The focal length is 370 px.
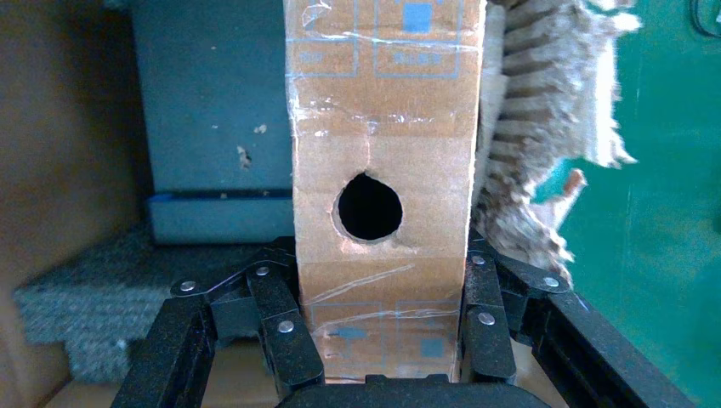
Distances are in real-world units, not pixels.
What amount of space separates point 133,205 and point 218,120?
0.13m

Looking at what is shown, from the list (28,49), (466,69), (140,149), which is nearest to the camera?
(466,69)

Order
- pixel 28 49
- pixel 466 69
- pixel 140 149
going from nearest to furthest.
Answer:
pixel 466 69 → pixel 28 49 → pixel 140 149

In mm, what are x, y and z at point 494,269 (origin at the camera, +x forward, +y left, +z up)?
(118, -42, -19)

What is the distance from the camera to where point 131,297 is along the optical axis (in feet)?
0.85

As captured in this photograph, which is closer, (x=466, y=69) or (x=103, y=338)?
(x=466, y=69)

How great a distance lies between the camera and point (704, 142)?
0.42 meters

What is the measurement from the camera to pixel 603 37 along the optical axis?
12.3 cm

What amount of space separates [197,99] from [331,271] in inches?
9.94

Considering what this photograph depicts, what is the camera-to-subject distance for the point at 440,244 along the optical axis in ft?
0.36

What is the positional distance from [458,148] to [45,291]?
301 millimetres

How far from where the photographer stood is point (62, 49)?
28.1cm

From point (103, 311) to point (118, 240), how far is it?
86 mm

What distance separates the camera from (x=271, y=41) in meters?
0.29

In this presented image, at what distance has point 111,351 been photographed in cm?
27.0

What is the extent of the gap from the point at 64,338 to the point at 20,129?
0.498 ft

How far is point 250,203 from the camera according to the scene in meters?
0.31

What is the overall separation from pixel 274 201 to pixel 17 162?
17.8 centimetres

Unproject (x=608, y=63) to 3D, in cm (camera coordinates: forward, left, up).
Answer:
(12.4, -8.3, 4.9)

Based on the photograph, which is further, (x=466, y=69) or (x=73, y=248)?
(x=73, y=248)

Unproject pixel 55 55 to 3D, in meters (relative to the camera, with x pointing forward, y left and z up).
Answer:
(0.277, 0.232, 0.115)

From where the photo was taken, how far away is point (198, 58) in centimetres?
29.5

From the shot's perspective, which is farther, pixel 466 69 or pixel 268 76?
pixel 268 76
